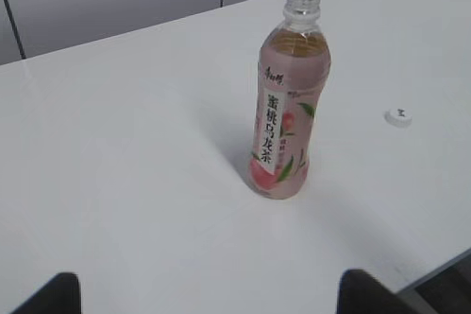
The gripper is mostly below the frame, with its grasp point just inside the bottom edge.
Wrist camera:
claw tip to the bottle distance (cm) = 29.8
